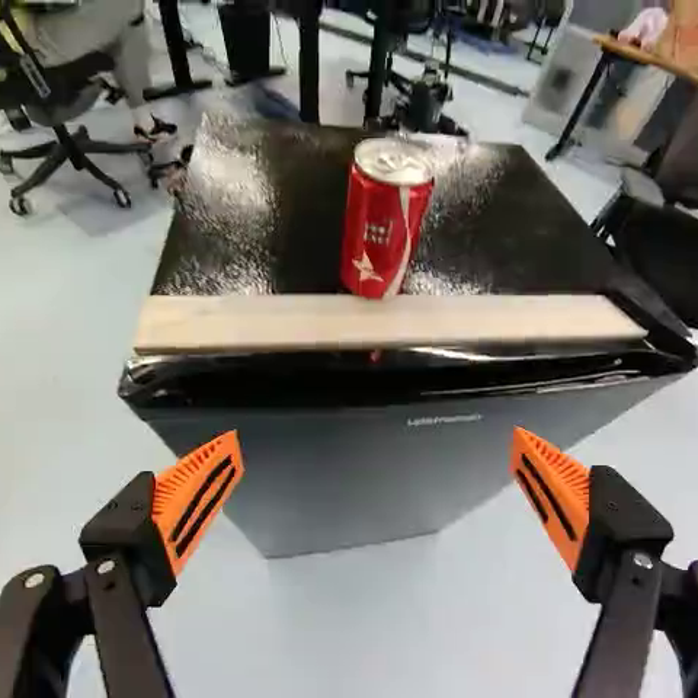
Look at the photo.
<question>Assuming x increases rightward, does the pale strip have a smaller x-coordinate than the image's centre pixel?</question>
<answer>no</answer>
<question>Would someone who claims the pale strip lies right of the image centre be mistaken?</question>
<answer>no</answer>
